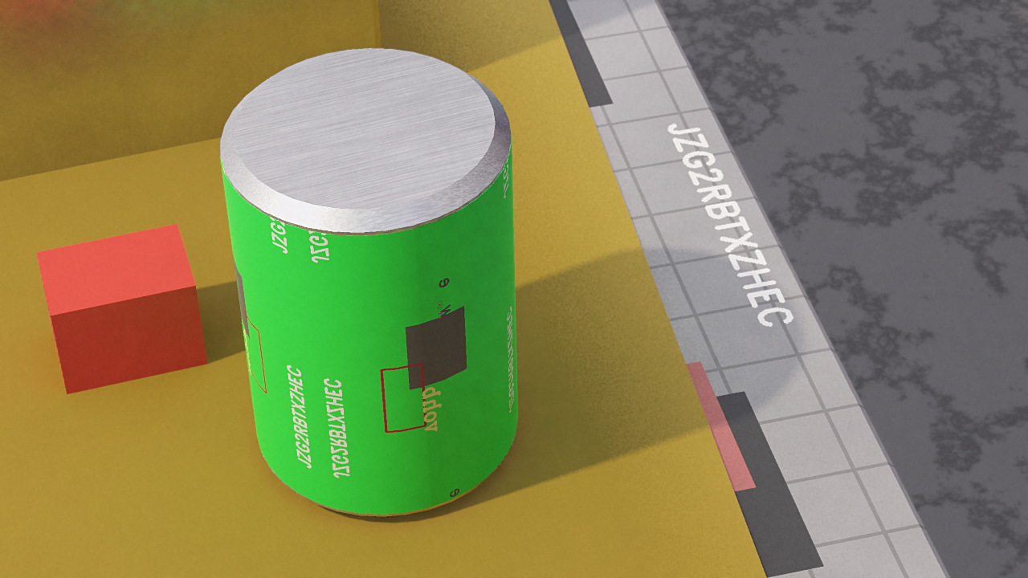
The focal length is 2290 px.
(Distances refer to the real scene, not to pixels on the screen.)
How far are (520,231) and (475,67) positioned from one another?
3.46 inches

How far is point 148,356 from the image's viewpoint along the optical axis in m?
0.665

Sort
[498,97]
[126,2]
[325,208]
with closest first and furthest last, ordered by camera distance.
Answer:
[325,208] → [126,2] → [498,97]

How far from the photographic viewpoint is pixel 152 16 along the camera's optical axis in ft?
2.349

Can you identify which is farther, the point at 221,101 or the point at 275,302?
the point at 221,101

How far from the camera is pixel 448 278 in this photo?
1.880 ft

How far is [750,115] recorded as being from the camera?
176.4 centimetres

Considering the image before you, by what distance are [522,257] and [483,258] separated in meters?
0.128

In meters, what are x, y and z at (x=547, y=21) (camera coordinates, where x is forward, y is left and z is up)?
(0.800, -0.012, 0.094)

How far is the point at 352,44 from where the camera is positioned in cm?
74.6

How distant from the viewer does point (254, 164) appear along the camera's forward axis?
0.568 meters

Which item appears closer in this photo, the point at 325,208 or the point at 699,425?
the point at 325,208

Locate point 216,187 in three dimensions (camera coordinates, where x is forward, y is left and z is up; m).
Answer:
(0.735, 0.096, 0.033)

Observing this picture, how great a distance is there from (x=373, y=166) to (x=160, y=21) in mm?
178

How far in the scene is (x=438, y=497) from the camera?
0.622 m

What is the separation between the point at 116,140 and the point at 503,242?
0.203m

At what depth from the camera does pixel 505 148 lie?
576 mm
